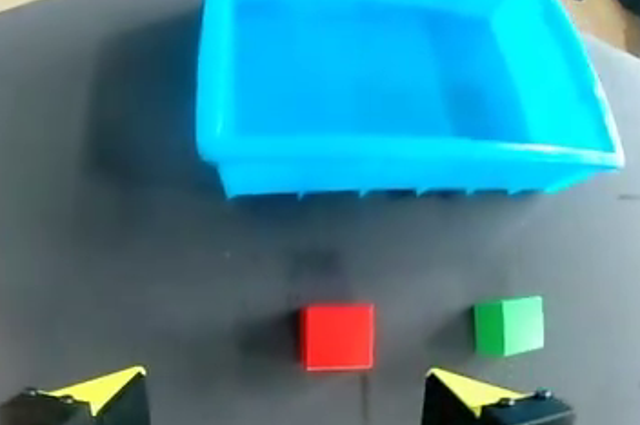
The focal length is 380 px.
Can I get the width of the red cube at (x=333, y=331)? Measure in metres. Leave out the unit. 0.033
